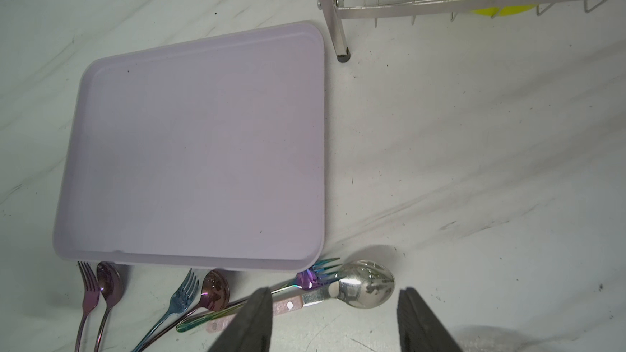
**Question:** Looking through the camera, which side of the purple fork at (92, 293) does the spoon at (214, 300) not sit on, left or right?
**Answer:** left

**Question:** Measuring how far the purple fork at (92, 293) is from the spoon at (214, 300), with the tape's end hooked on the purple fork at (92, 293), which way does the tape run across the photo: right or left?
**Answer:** right

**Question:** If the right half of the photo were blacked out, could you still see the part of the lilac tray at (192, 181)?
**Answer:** yes

